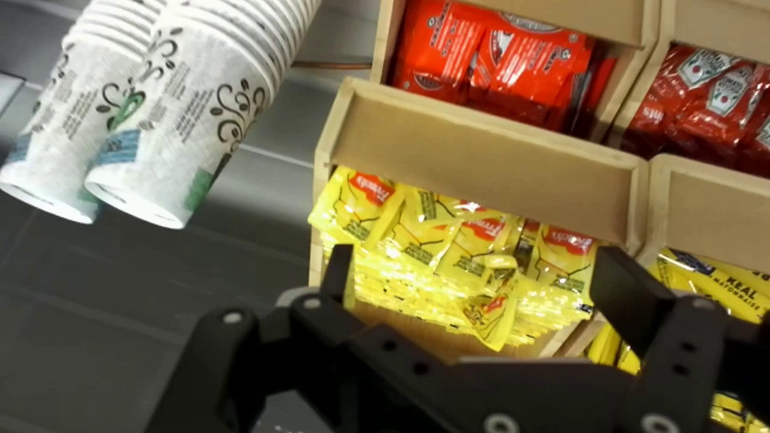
the yellow sachet @ (346, 214) width (real) (cm): 3
